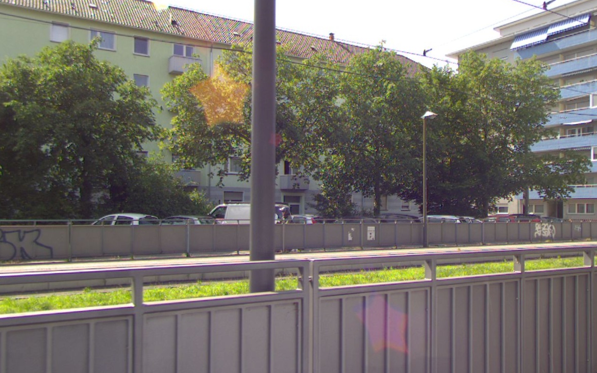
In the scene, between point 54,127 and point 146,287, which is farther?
point 54,127

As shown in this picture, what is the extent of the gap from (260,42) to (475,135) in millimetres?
36515

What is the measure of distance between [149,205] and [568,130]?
4809cm

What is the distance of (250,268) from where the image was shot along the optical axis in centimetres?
1176

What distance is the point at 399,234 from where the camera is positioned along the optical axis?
17.1 metres

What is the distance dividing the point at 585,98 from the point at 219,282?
56903 millimetres

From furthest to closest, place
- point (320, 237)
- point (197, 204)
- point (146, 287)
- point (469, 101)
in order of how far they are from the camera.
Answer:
point (469, 101) > point (197, 204) > point (320, 237) > point (146, 287)

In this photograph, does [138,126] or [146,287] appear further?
[138,126]

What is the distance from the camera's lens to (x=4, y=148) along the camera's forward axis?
949 inches

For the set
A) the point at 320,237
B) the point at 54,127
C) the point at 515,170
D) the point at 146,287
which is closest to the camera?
the point at 146,287

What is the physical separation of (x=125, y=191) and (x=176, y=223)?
1397 centimetres

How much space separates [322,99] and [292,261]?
16618mm

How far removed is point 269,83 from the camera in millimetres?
2305

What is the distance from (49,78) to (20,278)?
17.8 metres

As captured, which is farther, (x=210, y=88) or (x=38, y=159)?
(x=210, y=88)

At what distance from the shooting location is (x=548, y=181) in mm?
32133

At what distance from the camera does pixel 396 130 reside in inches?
1149

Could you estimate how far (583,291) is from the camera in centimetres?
316

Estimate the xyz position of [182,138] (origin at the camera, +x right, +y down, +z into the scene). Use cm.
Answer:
(-594, -237, 2627)

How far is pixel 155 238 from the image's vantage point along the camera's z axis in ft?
43.2

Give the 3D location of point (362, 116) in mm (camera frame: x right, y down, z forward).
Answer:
(3648, -3816, 28462)

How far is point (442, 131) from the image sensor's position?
3368 cm

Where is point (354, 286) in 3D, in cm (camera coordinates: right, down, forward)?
(107, 180, 935)
